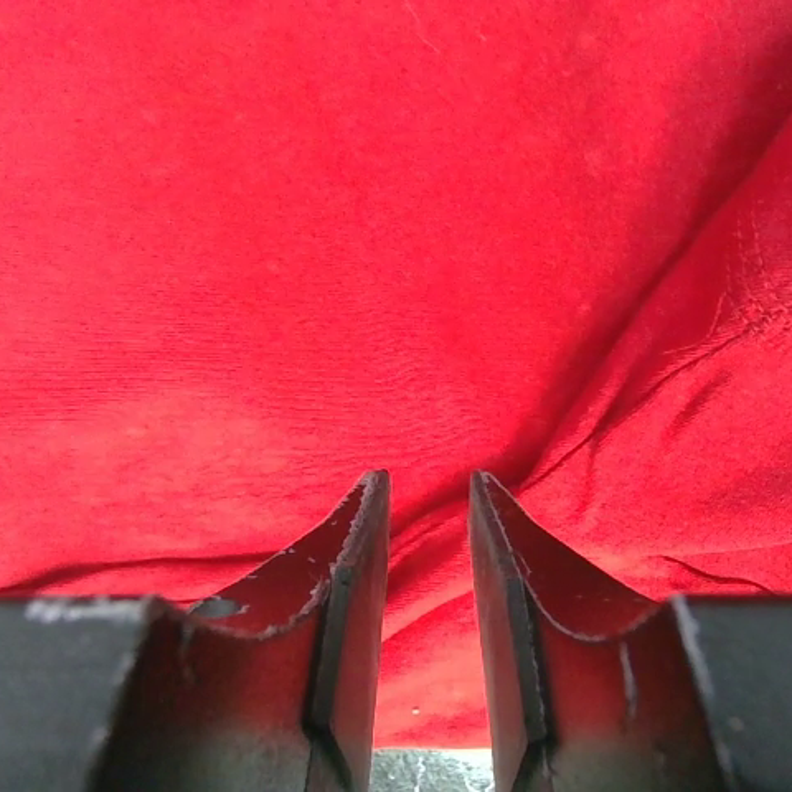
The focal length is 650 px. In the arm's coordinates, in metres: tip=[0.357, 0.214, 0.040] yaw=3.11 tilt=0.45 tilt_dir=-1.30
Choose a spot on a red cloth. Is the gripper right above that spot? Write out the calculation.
Red cloth: at (616, 254)
Where the gripper would land: (442, 429)
Offset right in the picture ≈ 0.040 m
Offset up in the picture ≈ 0.048 m
Picture right, in the arm's axes = (cos(yaw), sin(yaw)) = (cos(3.11), sin(3.11)) = (-1.000, 0.032)
Picture up, in the arm's axes = (-sin(yaw), cos(yaw)) = (-0.032, -1.000)
Move = offset right × picture right + offset up × picture up = 0.040 × (-1.000, 0.032) + 0.048 × (-0.032, -1.000) = (-0.042, -0.047) m
New position = tip + move = (0.357, 0.214) + (-0.042, -0.047) = (0.315, 0.167) m
Distance to move = √((-0.042)² + (-0.047)²) = 0.063 m
Lined up (within 0.02 m)? 0.063 ≥ 0.02, so no
